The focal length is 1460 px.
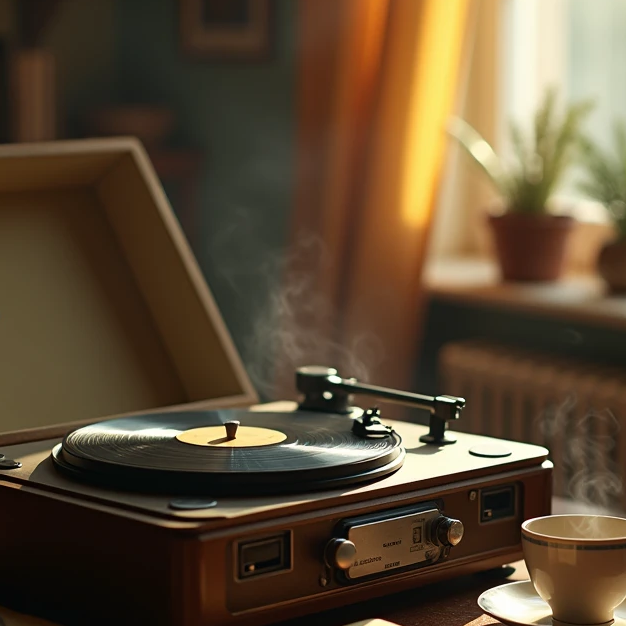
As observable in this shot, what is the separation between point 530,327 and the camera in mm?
2715

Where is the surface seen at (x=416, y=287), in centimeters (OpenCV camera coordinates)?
(19, -5, 271)

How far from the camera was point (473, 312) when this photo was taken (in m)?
2.82

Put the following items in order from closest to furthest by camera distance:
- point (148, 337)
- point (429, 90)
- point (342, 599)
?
1. point (342, 599)
2. point (148, 337)
3. point (429, 90)

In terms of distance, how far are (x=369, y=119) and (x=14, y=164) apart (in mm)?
1251

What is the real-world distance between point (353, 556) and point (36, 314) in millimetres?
581

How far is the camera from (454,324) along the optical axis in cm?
285

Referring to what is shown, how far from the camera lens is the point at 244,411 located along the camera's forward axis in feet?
4.75

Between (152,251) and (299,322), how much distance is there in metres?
1.15

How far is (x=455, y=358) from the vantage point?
8.74 ft

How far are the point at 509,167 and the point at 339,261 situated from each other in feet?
1.38

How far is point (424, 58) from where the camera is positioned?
8.63 feet

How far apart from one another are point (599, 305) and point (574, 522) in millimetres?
1272

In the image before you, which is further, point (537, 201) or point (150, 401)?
point (537, 201)

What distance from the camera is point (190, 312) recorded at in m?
1.66

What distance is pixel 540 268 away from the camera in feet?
8.79

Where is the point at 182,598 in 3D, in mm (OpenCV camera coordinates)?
(-96, 211, 1085)

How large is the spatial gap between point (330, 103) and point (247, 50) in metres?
0.41

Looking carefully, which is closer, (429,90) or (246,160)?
(429,90)

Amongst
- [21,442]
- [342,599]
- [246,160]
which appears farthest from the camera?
[246,160]

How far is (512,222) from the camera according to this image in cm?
267

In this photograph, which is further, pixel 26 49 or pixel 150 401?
pixel 26 49

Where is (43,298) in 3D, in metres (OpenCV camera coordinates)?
(-0.30, -0.02, 1.63)
